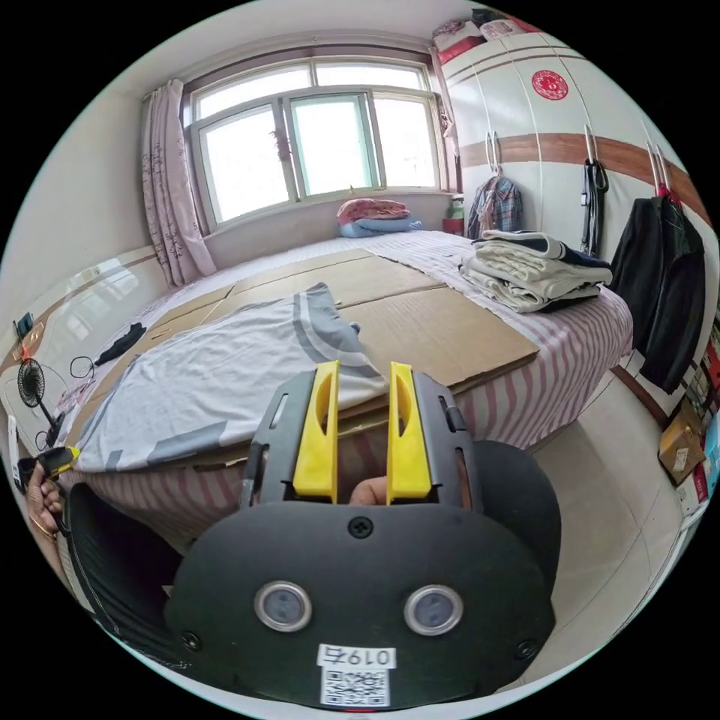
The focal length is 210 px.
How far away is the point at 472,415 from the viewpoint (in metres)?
0.383

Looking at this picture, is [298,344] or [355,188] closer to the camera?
[298,344]

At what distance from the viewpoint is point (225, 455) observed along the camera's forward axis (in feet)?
1.003

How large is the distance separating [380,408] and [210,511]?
1.493ft

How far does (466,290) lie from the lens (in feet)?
2.326

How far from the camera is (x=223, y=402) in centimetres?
38.4

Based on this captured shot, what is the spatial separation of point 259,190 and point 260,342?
3.790 m

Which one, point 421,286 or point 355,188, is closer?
point 421,286

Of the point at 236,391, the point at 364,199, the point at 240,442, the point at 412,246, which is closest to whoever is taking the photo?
the point at 240,442

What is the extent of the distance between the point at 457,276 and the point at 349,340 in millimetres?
722

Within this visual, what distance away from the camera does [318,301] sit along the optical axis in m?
0.673

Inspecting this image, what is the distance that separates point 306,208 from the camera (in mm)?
2648

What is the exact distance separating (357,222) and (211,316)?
2.218 metres

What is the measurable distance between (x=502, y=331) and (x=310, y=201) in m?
3.568

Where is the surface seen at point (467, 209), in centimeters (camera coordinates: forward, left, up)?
(246.3, -166.1, 244.8)

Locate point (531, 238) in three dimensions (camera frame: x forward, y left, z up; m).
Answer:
(0.471, -0.556, 0.423)

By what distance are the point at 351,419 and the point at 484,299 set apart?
2.065 feet

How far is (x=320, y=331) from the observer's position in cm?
48.6

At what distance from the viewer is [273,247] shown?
2828 millimetres

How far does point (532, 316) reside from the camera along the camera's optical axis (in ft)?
1.659

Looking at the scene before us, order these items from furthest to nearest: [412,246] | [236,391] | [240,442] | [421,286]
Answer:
[412,246] > [421,286] > [236,391] > [240,442]

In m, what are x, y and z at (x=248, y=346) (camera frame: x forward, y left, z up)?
(0.535, 0.305, 0.062)

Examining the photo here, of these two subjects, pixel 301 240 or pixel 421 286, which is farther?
pixel 301 240
